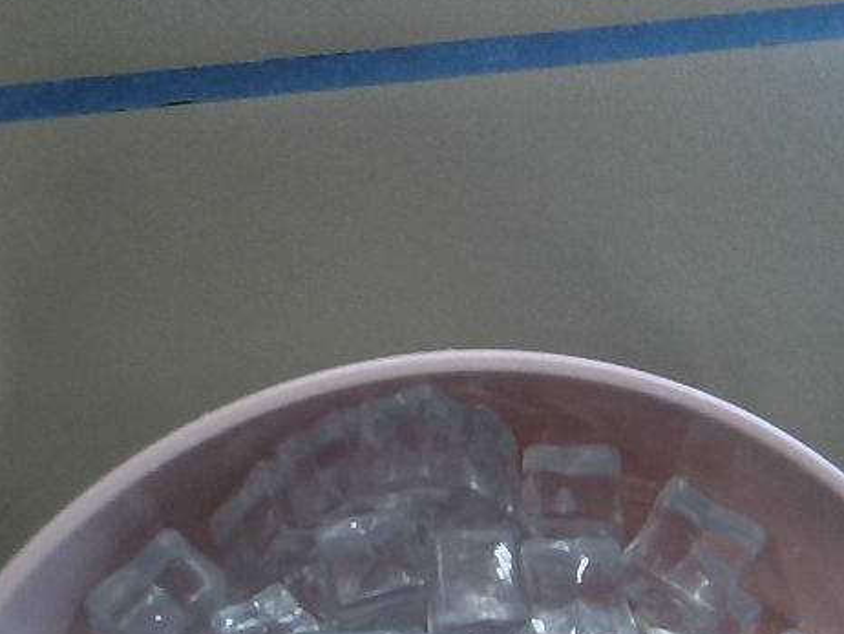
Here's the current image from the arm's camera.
- distance between the ice at pixel [570, 485] and the pink bowl at pixel [843, 576] (centimeters): 5.5
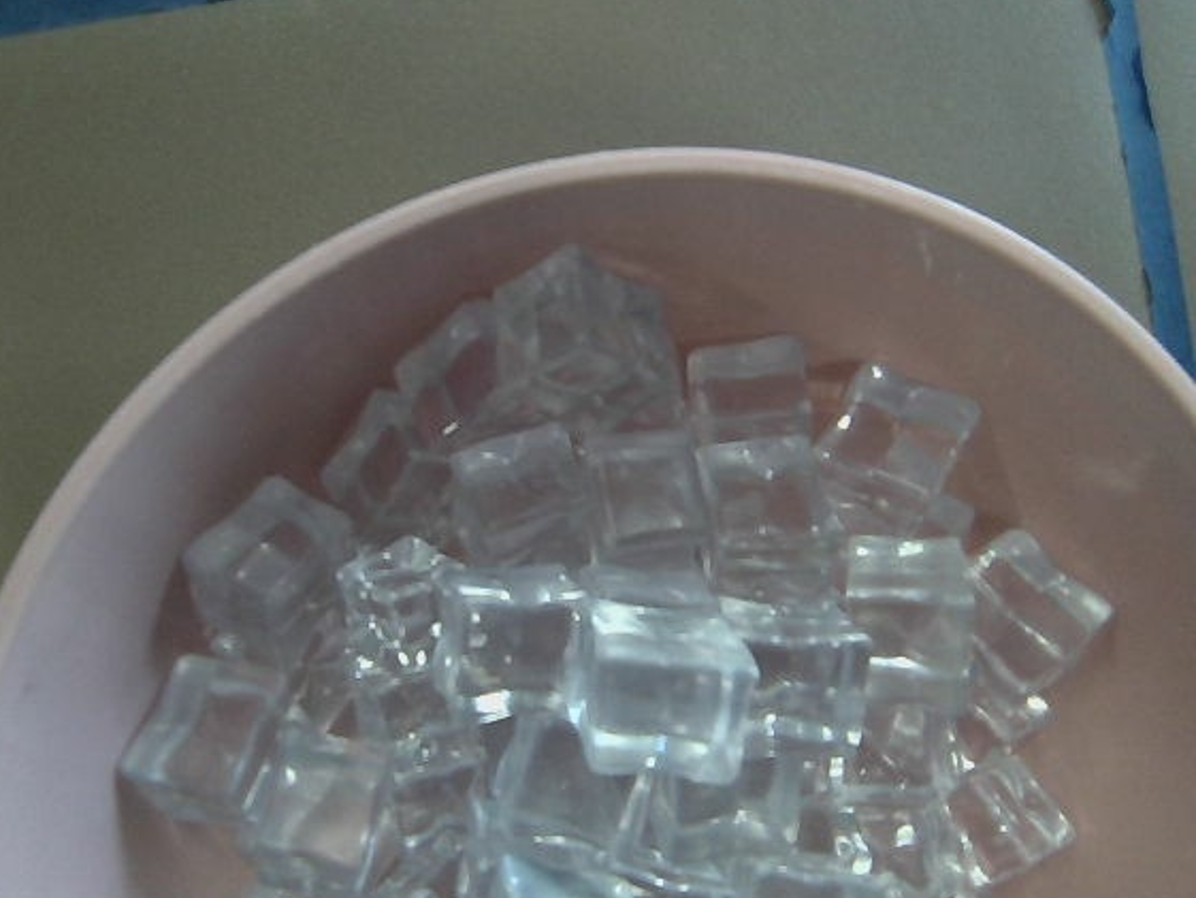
- distance between the pink bowl at pixel [762, 244] and the ice at pixel [195, 758] (centimeters): 13.0
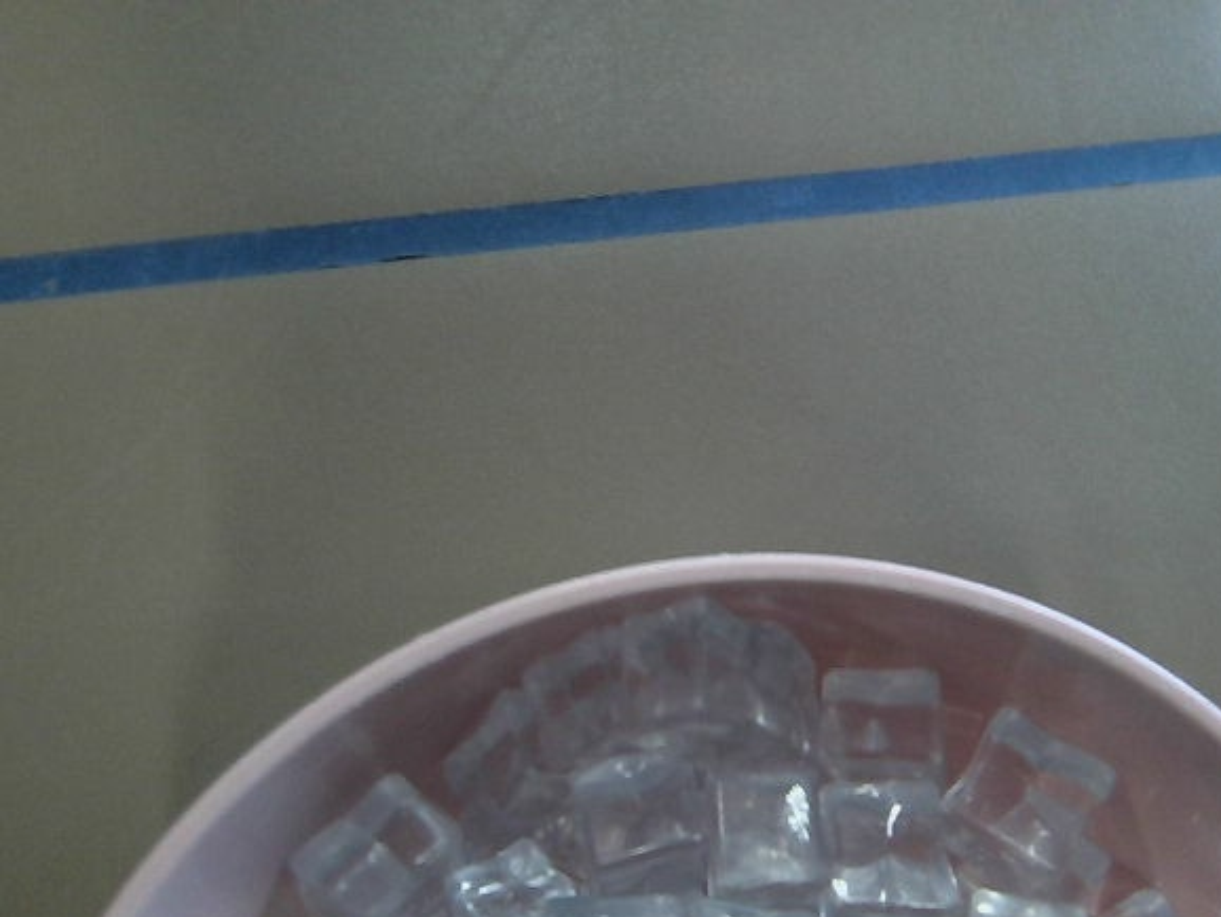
- distance between the pink bowl at pixel [1205, 814] and the ice at pixel [879, 713] (centimeters): 5.4
